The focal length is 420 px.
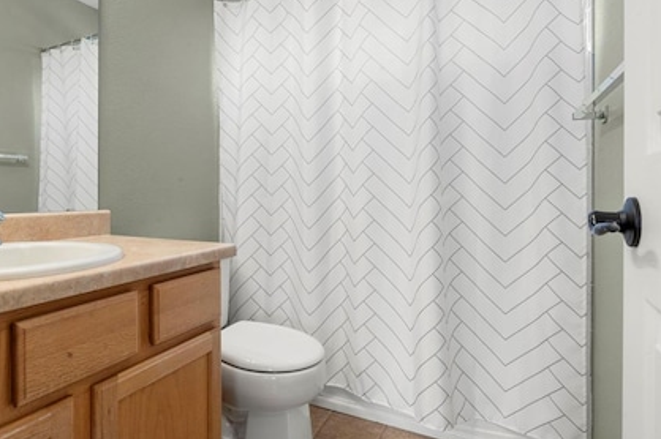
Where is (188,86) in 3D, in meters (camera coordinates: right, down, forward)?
(-0.66, -0.61, 1.83)

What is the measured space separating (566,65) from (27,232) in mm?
1887

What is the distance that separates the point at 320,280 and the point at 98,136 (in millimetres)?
1116

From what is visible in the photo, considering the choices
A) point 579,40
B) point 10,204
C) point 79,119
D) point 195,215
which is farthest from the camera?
point 195,215

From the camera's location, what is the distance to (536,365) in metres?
1.73

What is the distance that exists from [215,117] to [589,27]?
153cm

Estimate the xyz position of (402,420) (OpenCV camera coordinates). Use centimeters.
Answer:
(29, 86, 193)

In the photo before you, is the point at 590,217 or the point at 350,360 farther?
the point at 350,360

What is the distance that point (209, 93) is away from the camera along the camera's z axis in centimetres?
199

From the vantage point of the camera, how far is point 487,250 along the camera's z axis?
175 cm

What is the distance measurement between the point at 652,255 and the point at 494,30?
1323mm

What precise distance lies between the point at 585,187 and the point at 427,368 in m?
0.87

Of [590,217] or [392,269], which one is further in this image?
[392,269]

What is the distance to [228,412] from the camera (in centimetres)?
171

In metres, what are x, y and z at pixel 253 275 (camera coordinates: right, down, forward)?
(-0.39, 0.27, 2.04)

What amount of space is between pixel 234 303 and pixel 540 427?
1328mm

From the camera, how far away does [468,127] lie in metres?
1.74

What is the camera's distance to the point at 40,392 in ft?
2.25

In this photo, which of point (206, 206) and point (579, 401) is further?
point (206, 206)

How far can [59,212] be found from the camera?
1.27 meters

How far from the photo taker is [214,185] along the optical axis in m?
2.06

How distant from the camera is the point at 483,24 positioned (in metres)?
1.71

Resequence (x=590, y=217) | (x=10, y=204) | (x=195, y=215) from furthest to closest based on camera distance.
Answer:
(x=195, y=215) → (x=10, y=204) → (x=590, y=217)
